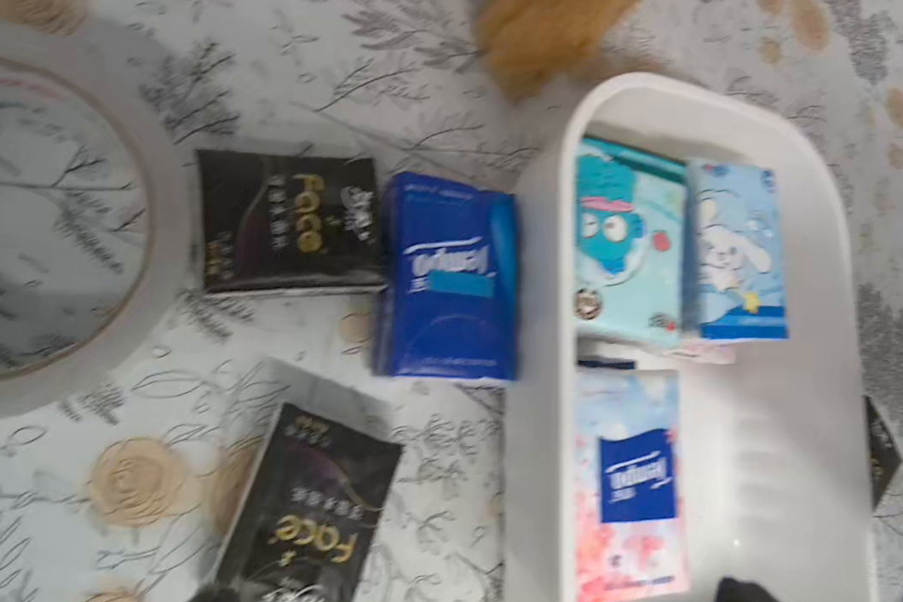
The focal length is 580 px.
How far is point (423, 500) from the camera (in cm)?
23.5
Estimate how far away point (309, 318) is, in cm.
22.4
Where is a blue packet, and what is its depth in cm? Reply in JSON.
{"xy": [450, 226], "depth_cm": 22.3}
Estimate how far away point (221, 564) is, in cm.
18.2
